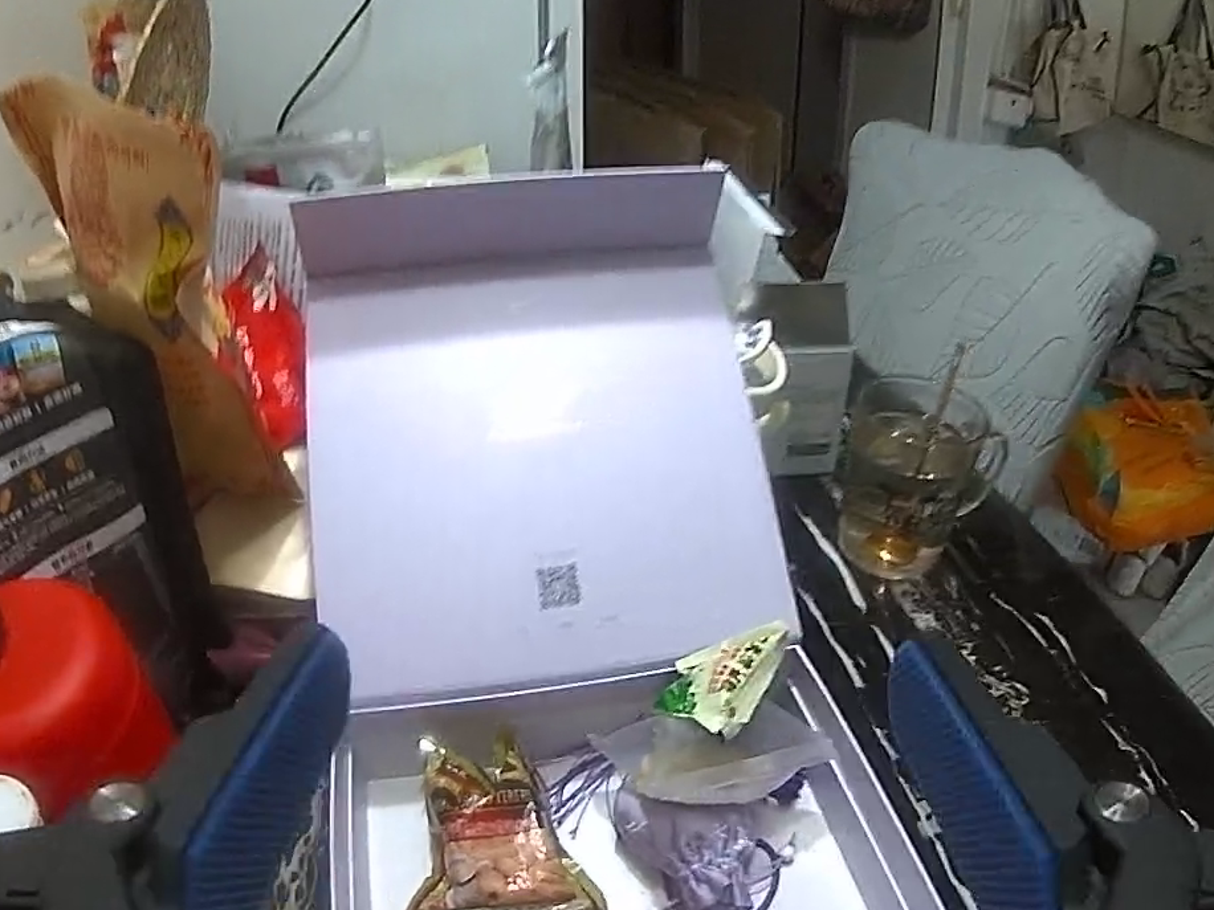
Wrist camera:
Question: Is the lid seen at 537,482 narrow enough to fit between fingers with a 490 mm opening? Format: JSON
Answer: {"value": true}

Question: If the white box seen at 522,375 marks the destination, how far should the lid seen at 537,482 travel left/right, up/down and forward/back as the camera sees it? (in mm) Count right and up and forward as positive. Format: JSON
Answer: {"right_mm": -9, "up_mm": 51, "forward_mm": 21}

